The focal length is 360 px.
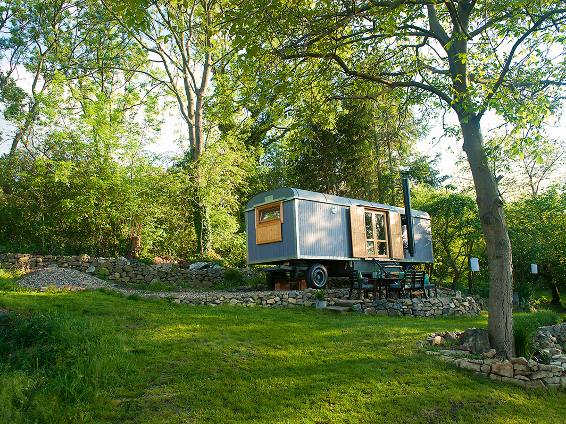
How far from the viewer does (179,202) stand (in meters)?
12.9

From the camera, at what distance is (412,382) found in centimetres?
370

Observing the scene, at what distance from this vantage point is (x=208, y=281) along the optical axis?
1072 cm

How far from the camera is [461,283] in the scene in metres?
16.9

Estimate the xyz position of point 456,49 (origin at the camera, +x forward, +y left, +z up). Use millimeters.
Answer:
(5284, -2490, 2339)

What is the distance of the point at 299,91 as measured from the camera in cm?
592

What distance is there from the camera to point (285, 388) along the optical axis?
133 inches

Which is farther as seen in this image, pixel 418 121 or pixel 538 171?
pixel 538 171

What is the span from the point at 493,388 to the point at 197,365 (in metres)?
2.99

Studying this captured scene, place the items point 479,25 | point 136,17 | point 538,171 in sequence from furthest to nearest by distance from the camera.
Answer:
point 538,171 > point 479,25 > point 136,17

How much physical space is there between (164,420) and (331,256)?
7.08 metres

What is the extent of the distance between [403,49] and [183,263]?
8.80 metres

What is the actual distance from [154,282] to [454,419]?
824cm

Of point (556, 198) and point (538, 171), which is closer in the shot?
point (556, 198)

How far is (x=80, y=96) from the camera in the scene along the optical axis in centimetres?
1212

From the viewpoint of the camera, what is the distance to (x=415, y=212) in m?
12.0

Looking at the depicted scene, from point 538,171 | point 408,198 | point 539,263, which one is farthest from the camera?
point 538,171

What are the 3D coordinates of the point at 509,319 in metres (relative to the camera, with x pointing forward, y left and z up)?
(4.57, -2.81, -1.34)

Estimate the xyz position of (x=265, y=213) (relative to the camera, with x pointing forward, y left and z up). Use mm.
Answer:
(9868, 486, -36)

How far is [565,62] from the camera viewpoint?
4894 millimetres

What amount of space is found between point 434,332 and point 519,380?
1.84 m

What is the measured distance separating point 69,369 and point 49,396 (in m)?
0.56
